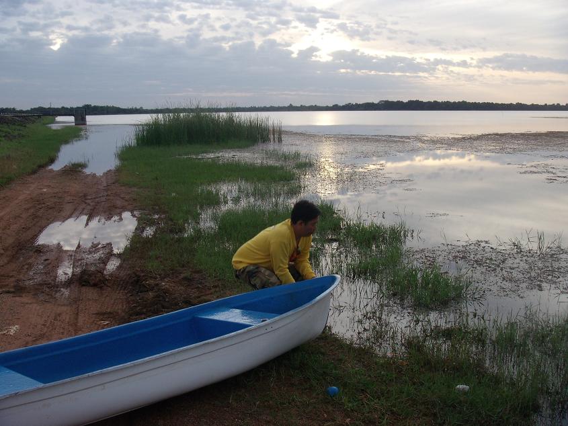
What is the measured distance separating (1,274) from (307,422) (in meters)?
4.52

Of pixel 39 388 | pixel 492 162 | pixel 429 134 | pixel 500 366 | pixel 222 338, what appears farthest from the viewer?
pixel 429 134

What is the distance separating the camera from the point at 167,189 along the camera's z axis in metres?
11.2

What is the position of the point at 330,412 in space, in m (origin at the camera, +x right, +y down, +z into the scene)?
(0.32, 1.39, 3.33)

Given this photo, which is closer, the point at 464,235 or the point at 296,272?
the point at 296,272

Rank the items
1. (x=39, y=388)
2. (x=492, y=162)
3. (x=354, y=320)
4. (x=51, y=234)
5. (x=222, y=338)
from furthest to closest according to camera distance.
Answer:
1. (x=492, y=162)
2. (x=51, y=234)
3. (x=354, y=320)
4. (x=222, y=338)
5. (x=39, y=388)

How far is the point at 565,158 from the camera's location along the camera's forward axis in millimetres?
17266

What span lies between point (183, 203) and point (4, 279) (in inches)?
160

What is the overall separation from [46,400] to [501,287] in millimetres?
4906

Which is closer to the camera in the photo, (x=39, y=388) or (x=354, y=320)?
(x=39, y=388)

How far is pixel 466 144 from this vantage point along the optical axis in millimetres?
22844

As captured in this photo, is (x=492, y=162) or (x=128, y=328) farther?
(x=492, y=162)

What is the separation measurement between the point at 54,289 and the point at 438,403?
4.27m

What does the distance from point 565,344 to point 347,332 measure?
1.89m

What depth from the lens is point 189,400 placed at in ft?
11.4

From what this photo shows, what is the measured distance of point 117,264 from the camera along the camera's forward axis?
627 centimetres

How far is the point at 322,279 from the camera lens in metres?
4.21

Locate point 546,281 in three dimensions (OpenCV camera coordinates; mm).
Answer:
(3203, 832, 5832)

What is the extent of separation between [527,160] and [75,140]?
24194 mm

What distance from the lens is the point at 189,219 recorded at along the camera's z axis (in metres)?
8.30

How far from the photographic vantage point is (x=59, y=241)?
736 centimetres

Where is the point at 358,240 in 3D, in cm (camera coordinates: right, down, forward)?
(113, 42, 726)

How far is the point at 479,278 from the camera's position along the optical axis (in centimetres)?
595
